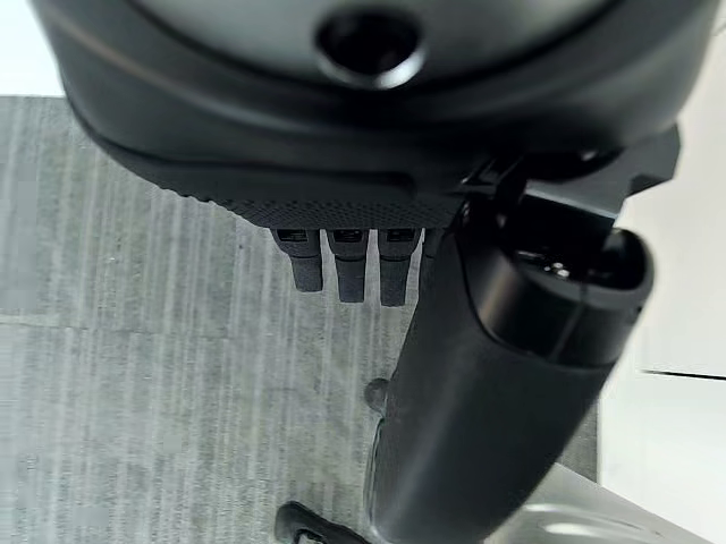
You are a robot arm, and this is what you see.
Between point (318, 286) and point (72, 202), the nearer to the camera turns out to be point (318, 286).
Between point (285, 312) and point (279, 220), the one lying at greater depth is point (285, 312).
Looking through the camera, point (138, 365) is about 585 mm away.
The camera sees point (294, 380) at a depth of 591 mm.
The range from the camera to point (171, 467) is 577 mm.
